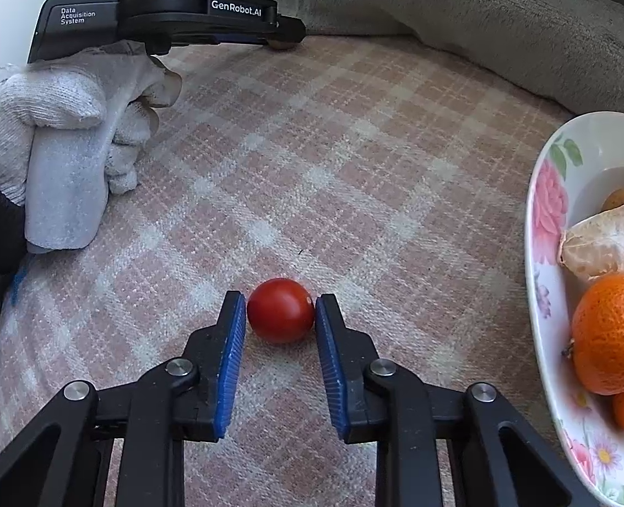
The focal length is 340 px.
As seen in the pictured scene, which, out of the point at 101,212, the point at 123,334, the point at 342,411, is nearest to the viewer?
the point at 342,411

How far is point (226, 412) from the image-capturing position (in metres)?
0.074

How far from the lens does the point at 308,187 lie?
0.533ft

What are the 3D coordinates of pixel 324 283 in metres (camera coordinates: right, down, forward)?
(0.005, 0.012, 0.140)

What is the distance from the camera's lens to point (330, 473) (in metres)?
0.105

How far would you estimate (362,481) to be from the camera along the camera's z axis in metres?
0.102

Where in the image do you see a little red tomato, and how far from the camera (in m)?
(281, 317), 0.117 m

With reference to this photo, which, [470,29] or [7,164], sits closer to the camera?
[7,164]

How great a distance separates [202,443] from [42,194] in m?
0.141

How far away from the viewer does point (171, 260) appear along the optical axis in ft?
0.512

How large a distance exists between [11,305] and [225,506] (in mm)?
185

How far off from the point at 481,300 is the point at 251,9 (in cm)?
16.9

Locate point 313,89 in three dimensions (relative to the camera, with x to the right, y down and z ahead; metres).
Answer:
(0.003, -0.101, 0.193)

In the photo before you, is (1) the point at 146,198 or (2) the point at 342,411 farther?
(1) the point at 146,198

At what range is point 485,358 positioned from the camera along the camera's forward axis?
0.377 ft

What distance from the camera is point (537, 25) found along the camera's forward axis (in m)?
0.123

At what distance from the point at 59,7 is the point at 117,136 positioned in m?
0.078

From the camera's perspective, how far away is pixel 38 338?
0.144m
